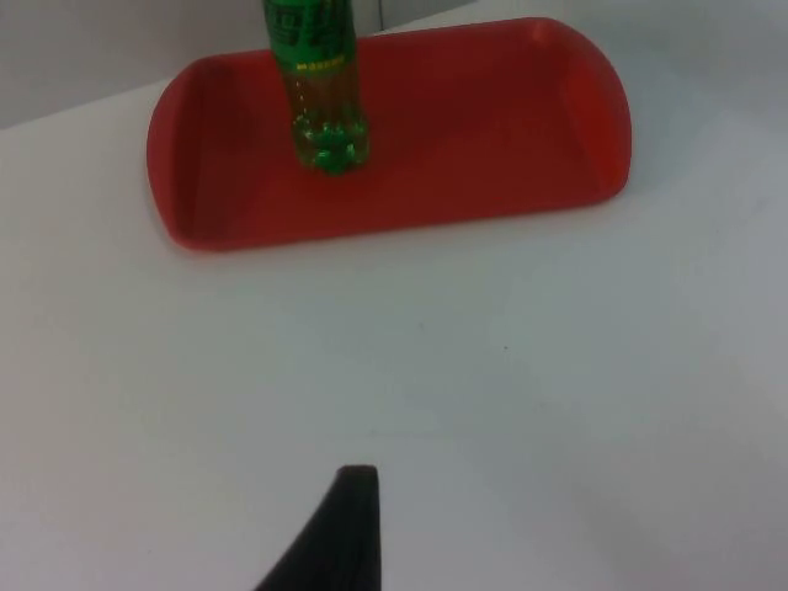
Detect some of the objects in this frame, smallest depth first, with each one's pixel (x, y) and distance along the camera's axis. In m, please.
green bottle: [313, 42], 0.519 m
red tray: [523, 116], 0.647 m

